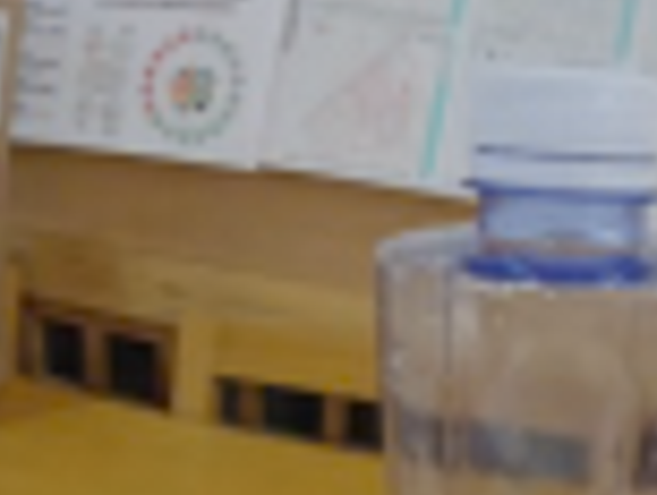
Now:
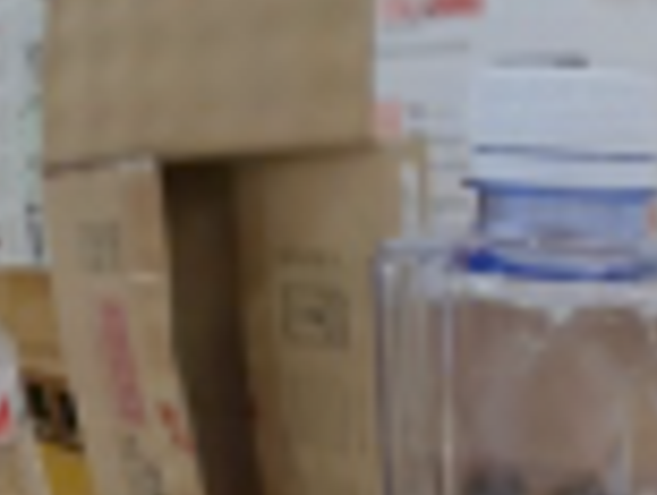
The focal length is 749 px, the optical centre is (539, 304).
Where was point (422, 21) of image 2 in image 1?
out of view
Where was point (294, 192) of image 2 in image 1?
out of view
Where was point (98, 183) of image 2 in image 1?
out of view
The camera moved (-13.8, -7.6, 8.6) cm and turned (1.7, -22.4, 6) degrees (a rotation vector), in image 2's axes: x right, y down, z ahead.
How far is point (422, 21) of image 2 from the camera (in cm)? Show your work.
Same point in image 1: out of view, so can't triangulate
Depth ~ 49.5 cm
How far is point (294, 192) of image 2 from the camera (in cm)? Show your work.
Same point in image 1: out of view, so can't triangulate
Depth ~ 37.9 cm
